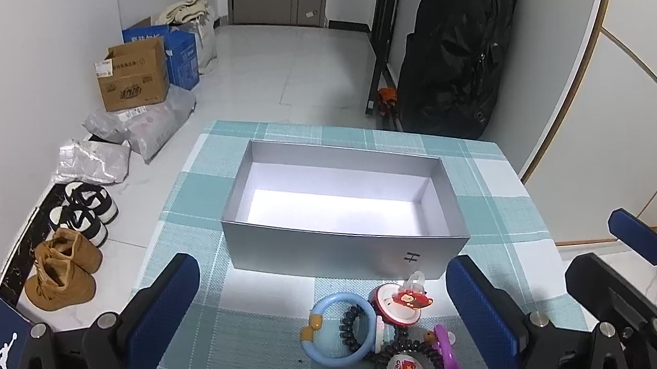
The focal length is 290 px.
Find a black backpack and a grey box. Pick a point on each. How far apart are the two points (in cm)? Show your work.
Black backpack: at (448, 85), depth: about 50.1 cm
Grey box: at (304, 210), depth: about 28.3 cm
Difference in the image plane: about 33.6 cm
Depth difference = 50.1 - 28.3 = 21.8 cm
Total distance = sqrt(difference in the image plane^2 + depth difference^2) = sqrt(33.6^2 + 21.8^2) = 40.1 cm
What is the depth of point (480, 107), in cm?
48.7
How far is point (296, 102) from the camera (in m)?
1.289
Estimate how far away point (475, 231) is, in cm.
27.7
